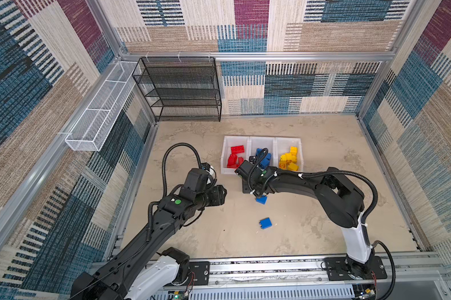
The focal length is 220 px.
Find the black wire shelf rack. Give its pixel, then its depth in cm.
(176, 89), 111.8 cm
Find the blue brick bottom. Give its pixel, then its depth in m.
(265, 223), 0.852 m
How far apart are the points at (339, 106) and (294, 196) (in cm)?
61.5
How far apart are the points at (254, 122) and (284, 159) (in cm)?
31.2
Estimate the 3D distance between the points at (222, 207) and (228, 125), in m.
0.457
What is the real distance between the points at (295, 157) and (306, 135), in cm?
17.1
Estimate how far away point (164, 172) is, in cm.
65.9
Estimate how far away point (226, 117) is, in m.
1.266
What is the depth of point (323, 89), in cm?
115.3
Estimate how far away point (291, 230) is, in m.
0.841
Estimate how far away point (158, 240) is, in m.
0.496
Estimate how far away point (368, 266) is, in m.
0.633
